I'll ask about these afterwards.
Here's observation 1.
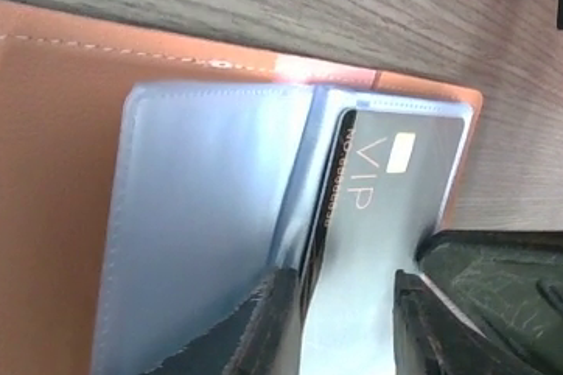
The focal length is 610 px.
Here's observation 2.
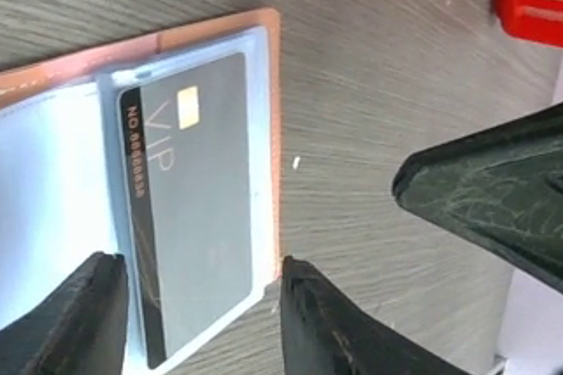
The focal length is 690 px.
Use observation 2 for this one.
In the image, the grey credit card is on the left.
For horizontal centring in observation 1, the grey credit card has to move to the left.
